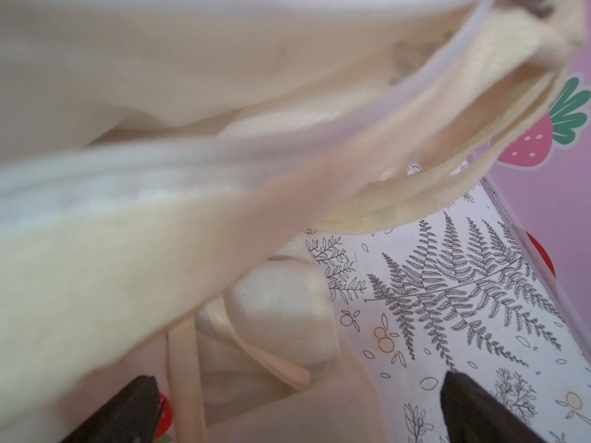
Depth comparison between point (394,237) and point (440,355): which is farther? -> Point (394,237).
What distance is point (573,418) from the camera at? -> Around 0.156 m.
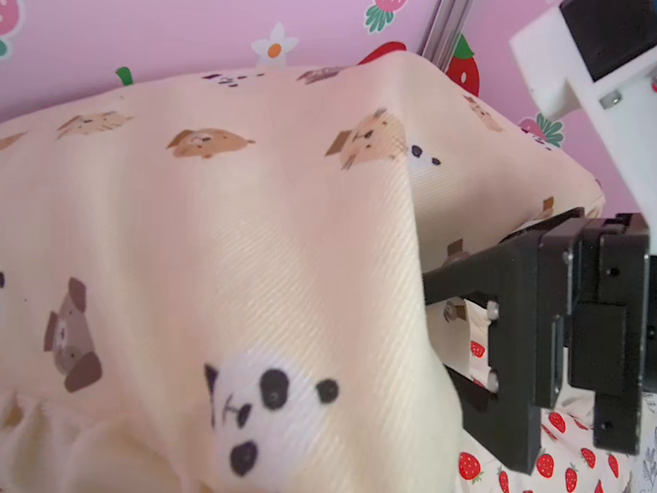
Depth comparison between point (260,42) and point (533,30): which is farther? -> Point (260,42).
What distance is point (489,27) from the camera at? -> Around 0.632 m.
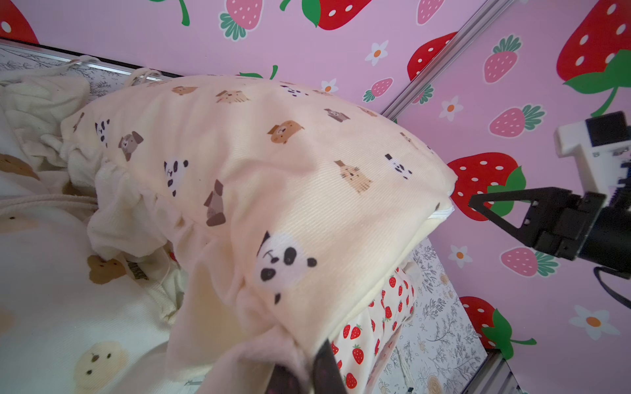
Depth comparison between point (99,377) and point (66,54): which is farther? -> Point (66,54).
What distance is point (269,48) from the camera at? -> Around 0.475 m.
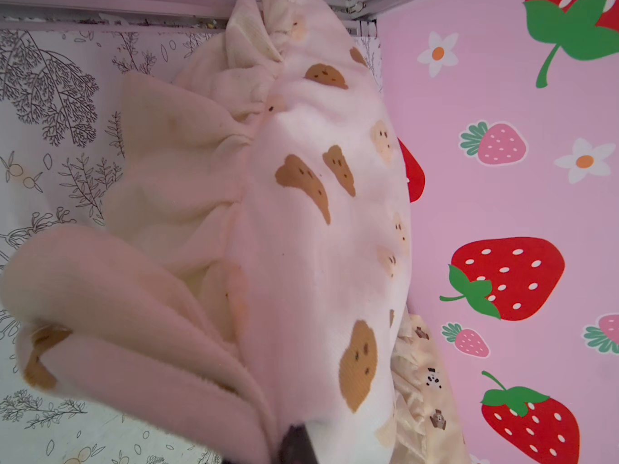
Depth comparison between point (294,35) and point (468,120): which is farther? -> Point (468,120).
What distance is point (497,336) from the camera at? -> Around 0.657 m.
